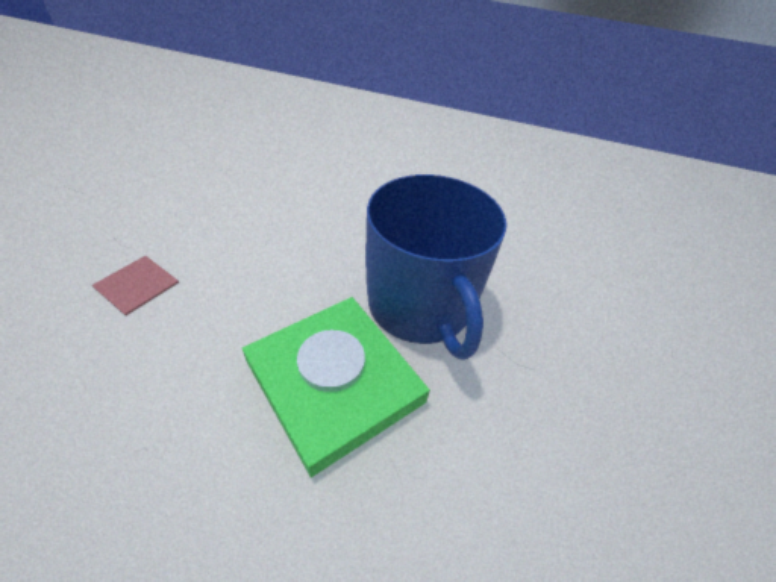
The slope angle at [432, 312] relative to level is 87°.
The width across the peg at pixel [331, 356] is 4.4 cm.
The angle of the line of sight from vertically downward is 43°.
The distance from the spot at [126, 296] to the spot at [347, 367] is 19.2 cm.
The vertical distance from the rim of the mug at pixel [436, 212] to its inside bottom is 8.2 cm.
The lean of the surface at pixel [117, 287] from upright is 90°.
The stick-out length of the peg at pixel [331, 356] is 0.7 cm.
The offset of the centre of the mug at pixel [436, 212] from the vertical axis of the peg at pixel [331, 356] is 9.9 cm.
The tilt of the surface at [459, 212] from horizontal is 89°.
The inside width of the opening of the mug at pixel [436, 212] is 9.1 cm.
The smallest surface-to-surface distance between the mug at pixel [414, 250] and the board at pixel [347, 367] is 0.8 cm.
